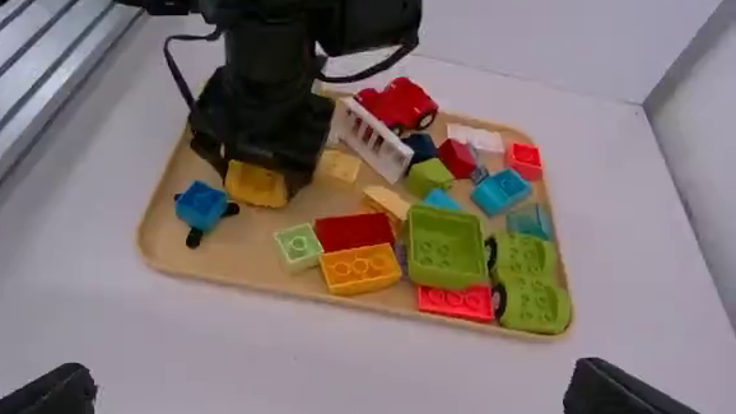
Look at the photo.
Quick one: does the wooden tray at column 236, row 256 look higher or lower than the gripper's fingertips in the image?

higher

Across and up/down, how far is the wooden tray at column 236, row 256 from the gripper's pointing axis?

left 8.1 centimeters / down 15.0 centimeters

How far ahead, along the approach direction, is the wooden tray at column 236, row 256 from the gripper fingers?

29.1 centimeters

